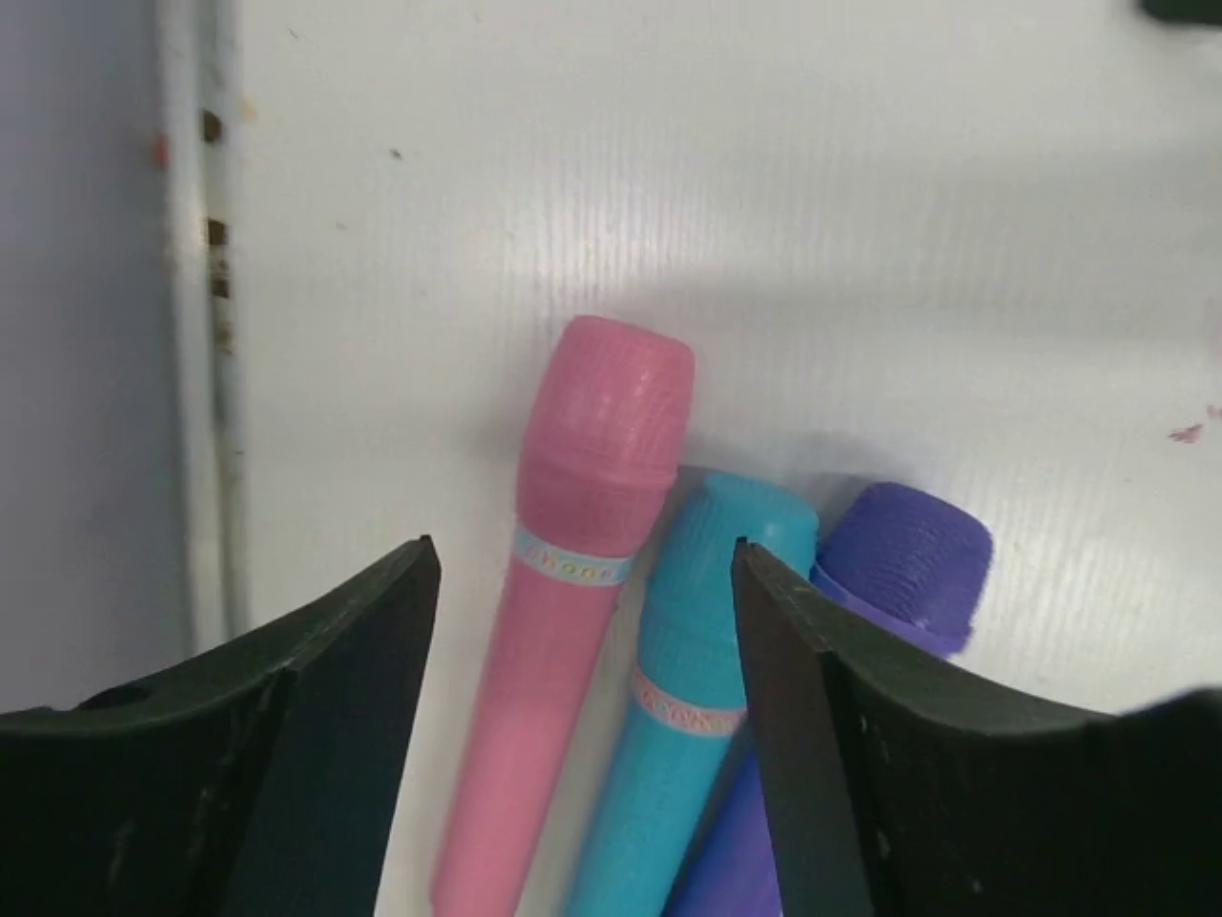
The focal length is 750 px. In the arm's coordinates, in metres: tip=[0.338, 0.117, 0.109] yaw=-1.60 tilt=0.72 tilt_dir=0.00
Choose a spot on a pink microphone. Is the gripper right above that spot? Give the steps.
Pink microphone: at (608, 419)
Spot straight below the gripper: (598, 506)
Gap right in the image ≈ 0.003 m
Gap up in the image ≈ 0.023 m
Image right, in the arm's axes = (cos(yaw), sin(yaw)) = (cos(-1.60), sin(-1.60)) = (-0.029, -1.000)
Image up, in the arm's axes = (-sin(yaw), cos(yaw)) = (1.000, -0.029)
Move = gap right * image right + gap up * image up = 0.003 * (-0.029, -1.000) + 0.023 * (1.000, -0.029) = (0.023, -0.004) m
New position = tip + move = (0.338, 0.117) + (0.023, -0.004) = (0.361, 0.113) m
Length of the move = sqrt(0.023^2 + (-0.004)^2) = 0.023 m
Lined up (within 0.02 m)? 0.023 >= 0.02, so no
